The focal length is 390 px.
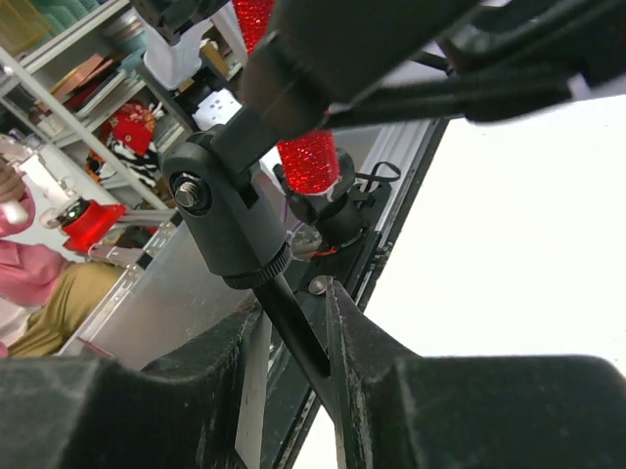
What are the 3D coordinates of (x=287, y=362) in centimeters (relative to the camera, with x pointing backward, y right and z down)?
(-45.8, -3.4, 15.0)

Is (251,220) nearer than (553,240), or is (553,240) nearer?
(251,220)

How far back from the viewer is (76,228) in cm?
96.1

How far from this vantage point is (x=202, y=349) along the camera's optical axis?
8.2cm

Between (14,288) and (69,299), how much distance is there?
0.404 ft

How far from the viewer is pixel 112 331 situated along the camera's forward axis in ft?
2.296

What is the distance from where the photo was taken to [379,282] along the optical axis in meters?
0.466

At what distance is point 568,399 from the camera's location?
32 millimetres

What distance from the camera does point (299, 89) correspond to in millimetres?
78

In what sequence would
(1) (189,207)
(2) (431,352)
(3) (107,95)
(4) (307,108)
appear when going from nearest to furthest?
(4) (307,108) → (1) (189,207) → (2) (431,352) → (3) (107,95)

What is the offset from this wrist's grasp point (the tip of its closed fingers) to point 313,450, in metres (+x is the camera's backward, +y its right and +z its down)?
(-0.220, 0.004, 0.188)

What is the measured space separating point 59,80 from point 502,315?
214.7 cm

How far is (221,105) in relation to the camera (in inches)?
21.38

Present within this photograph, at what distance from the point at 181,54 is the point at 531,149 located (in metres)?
0.441

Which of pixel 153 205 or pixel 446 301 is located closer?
pixel 446 301

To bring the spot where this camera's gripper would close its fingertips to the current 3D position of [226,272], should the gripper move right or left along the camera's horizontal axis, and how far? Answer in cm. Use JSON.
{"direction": "left", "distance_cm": 2.0}

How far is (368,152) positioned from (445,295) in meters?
0.337

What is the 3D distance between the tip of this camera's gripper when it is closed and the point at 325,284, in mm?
353

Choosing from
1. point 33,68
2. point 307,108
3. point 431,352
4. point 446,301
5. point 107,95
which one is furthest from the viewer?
point 107,95

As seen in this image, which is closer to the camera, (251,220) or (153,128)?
(251,220)

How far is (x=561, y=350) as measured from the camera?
12.57 inches

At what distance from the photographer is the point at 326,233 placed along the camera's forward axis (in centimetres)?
51.5

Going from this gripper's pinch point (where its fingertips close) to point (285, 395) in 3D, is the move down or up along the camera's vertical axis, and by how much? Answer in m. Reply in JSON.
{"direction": "down", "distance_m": 0.158}

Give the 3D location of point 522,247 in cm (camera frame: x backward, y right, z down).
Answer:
(-39.9, 21.7, 1.2)

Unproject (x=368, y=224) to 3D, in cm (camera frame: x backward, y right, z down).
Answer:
(-53.4, 7.3, -1.7)

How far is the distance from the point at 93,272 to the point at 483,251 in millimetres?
965

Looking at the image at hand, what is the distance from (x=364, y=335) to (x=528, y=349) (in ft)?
1.014
